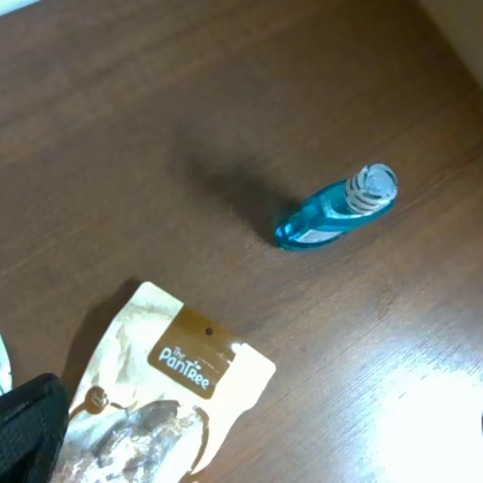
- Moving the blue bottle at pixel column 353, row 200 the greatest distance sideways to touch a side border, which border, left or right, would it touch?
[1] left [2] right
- [1] left
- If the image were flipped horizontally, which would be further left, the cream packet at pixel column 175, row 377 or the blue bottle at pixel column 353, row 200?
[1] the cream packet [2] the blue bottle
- [2] the blue bottle
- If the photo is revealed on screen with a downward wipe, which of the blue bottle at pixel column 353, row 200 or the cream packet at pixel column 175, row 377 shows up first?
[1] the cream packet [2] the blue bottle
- [2] the blue bottle
